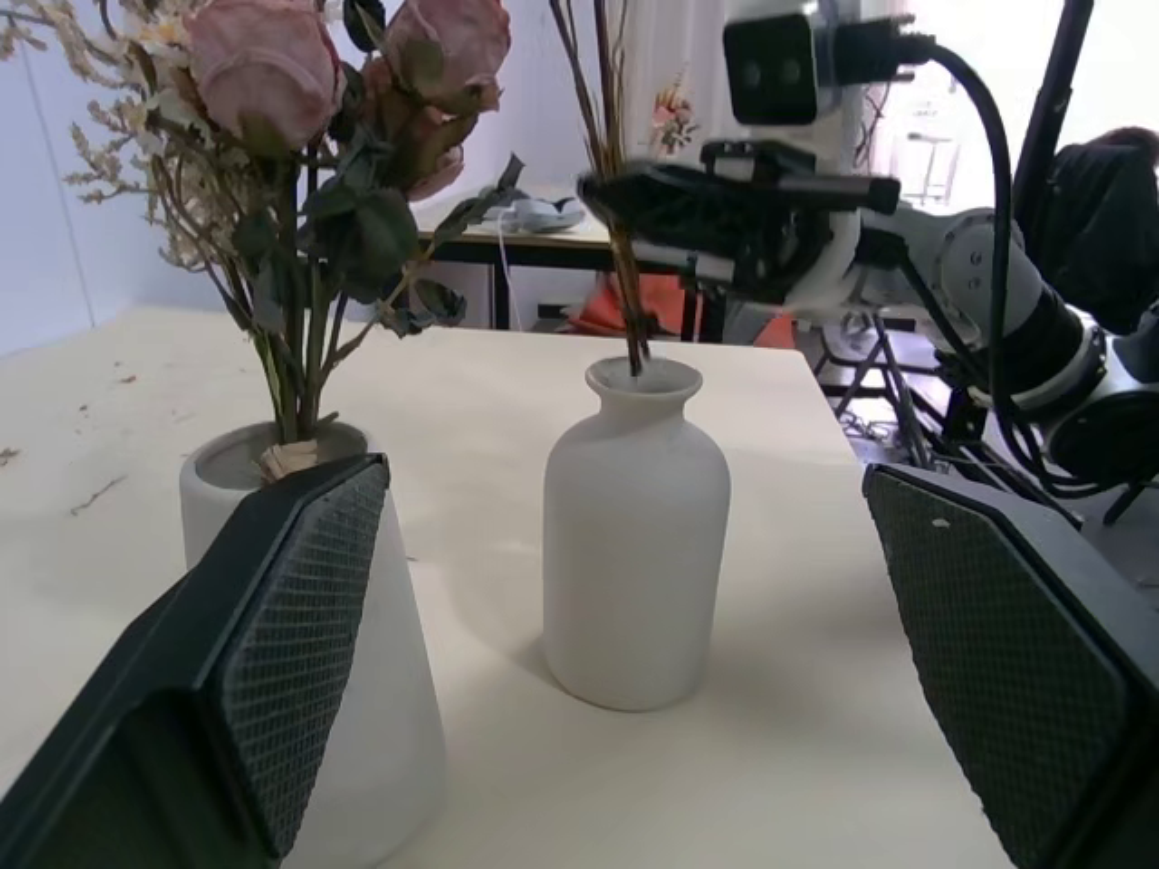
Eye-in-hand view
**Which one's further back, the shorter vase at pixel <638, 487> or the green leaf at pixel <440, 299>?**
The shorter vase is the more distant one.

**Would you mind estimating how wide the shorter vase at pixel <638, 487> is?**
Approximately 6.9 centimeters.

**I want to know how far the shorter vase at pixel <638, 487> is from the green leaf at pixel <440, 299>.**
9.5 centimeters

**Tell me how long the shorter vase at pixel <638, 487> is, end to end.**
13.6 centimeters end to end.

